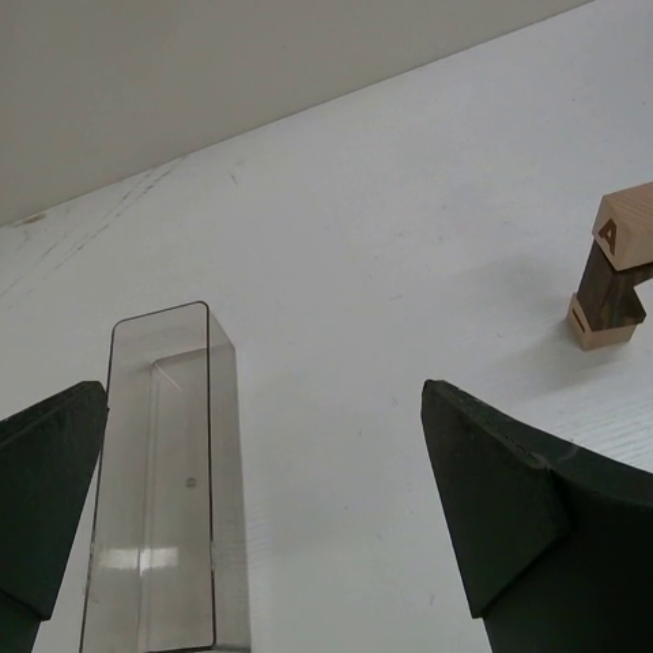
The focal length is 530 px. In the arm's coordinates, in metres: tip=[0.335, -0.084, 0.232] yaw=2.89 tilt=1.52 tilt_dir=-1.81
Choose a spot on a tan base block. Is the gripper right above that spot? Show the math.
Tan base block: pixel (589, 339)
Where the gripper would land: (369, 564)
Gap right in the image ≈ 0.157 m
Gap up in the image ≈ 0.120 m
Image right, in the arm's axes = (cos(yaw), sin(yaw)) = (cos(2.89), sin(2.89)) = (-0.969, 0.249)
Image up, in the arm's axes = (-sin(yaw), cos(yaw)) = (-0.249, -0.969)
Move = gap right × image right + gap up × image up = 0.157 × (-0.969, 0.249) + 0.120 × (-0.249, -0.969) = (-0.182, -0.077) m
New position = tip + move = (0.335, -0.084) + (-0.182, -0.077) = (0.153, -0.161) m
Length of the move = √((-0.182)² + (-0.077)²) = 0.198 m
Lined up (within 0.02 m)? 0.198 ≥ 0.02, so no
